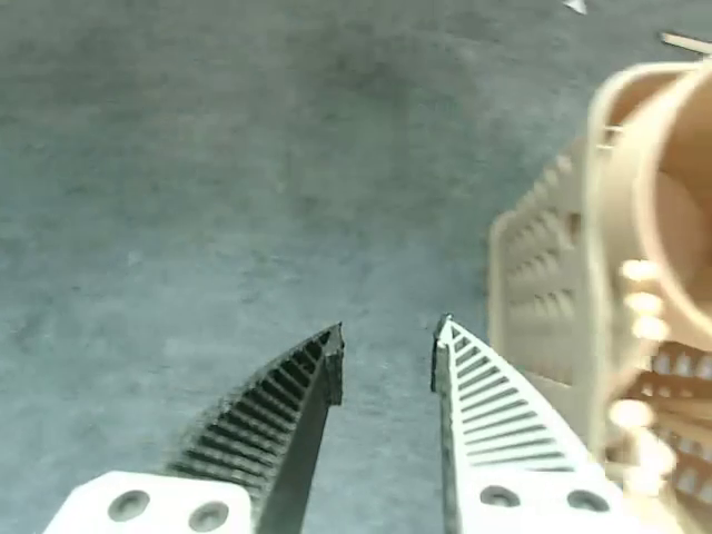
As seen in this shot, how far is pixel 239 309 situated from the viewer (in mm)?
296

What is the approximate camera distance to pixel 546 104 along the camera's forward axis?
0.984 ft

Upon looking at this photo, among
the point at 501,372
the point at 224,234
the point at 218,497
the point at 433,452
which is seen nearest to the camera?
the point at 218,497

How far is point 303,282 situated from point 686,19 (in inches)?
11.18

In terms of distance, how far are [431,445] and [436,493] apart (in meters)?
0.03

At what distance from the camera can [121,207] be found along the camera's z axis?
311 millimetres

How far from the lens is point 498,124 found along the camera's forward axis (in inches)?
11.82

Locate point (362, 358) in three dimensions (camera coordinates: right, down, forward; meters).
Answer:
(0.004, 0.052, 0.287)

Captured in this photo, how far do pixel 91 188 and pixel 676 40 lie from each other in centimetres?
37.0

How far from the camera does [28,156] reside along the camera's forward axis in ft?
1.05

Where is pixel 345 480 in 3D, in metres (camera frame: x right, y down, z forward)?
(-0.006, 0.117, 0.278)

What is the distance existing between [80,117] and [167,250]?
106 millimetres

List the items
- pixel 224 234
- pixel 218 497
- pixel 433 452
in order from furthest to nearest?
pixel 224 234, pixel 433 452, pixel 218 497

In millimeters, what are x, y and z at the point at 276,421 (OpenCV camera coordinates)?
(-15, 30, 98)

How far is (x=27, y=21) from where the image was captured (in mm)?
333

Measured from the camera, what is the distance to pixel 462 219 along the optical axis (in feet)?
0.96

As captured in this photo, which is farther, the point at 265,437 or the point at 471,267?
the point at 471,267

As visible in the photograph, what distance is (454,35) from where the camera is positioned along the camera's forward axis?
0.31m

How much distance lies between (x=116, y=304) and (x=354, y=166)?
0.542 feet

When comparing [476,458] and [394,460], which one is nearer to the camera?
[476,458]

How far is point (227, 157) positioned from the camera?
0.31 metres

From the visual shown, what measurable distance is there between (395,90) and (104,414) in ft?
0.85

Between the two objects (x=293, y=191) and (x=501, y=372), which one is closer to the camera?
(x=501, y=372)
